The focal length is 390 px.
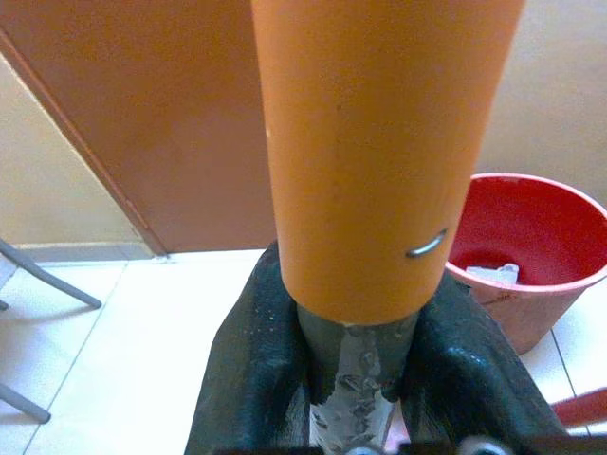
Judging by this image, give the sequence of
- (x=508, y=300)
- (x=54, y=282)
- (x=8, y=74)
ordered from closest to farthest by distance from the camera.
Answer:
1. (x=508, y=300)
2. (x=8, y=74)
3. (x=54, y=282)

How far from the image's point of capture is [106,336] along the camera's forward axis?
98.7 cm

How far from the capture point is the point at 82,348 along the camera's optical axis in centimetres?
97.4

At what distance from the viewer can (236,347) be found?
6.0cm

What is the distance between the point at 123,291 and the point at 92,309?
9.1 centimetres

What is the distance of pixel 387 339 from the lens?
0.061 meters

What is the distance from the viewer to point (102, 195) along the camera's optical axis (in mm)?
1000

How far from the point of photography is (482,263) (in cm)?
81.7

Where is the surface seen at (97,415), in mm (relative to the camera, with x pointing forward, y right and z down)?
(858, -472, 422)

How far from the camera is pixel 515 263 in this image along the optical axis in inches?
31.46

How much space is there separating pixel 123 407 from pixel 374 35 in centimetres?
101.3

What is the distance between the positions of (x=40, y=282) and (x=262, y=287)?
1346 mm

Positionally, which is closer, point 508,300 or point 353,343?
point 353,343

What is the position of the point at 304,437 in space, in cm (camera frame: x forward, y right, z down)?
(7.1, 0.0, 3.9)

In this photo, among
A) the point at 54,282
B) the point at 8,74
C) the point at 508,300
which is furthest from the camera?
the point at 54,282

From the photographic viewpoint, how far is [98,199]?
1014 millimetres

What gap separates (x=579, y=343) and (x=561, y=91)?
508mm

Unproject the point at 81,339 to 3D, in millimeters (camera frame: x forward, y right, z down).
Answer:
(992, -587, 291)

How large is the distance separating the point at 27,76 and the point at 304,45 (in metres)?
0.974

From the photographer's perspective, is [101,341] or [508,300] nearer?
[508,300]

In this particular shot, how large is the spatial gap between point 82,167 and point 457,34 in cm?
106.7

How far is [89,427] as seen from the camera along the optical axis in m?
0.844

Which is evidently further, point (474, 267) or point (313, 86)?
point (474, 267)
